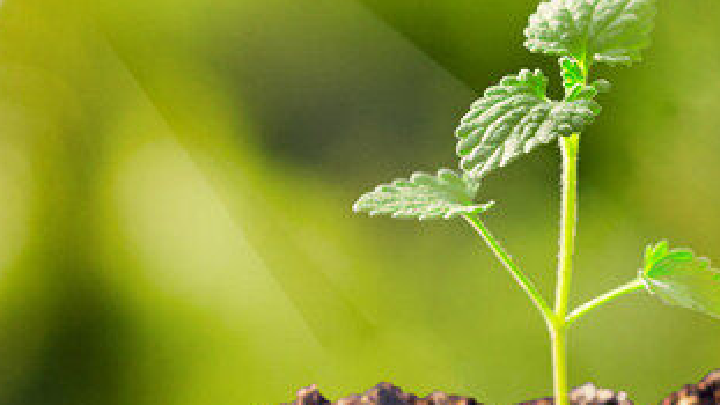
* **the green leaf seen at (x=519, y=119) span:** 0.030 m
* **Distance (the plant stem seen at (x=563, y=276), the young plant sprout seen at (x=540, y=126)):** 0.036 m
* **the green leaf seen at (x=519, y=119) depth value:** 0.351 m
